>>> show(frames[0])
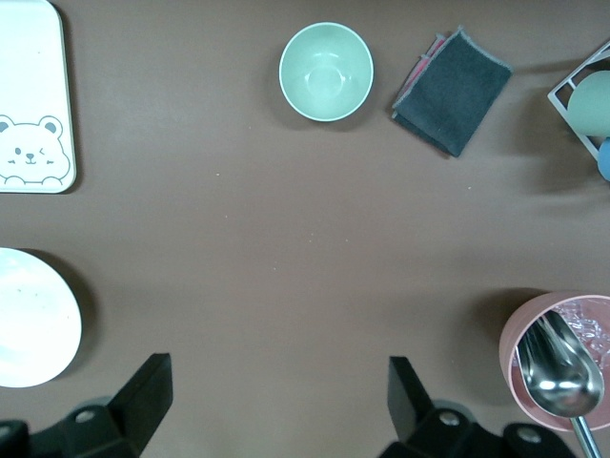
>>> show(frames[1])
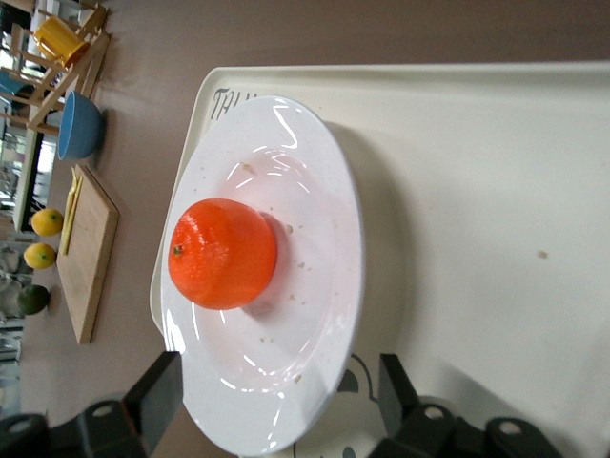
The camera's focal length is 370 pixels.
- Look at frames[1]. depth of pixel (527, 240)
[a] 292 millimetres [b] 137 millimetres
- [b]
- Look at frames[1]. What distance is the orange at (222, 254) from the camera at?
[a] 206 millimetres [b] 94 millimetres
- [a]
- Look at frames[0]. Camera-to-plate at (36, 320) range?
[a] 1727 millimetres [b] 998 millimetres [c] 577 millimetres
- [c]
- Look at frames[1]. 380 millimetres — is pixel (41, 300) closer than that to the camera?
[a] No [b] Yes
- [a]
